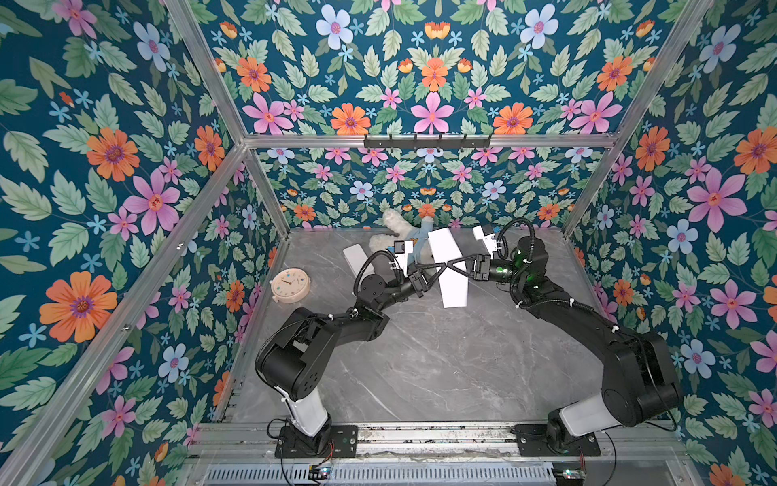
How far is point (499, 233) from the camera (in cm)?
73.4
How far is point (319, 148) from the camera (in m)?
0.981
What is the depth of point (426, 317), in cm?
98.1
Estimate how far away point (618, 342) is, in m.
0.469
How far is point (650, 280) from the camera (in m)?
0.859
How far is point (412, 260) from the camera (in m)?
1.071
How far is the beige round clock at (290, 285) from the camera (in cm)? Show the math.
Actual size ≈ 14.3 cm
Endpoints: (270, 285), (311, 285)
Apparent size = 311 - 270 = 41 px
Focal length ≈ 300 px
Depth = focal length * actual size / apparent size = 300 * 14.3 / 41 = 104.6 cm
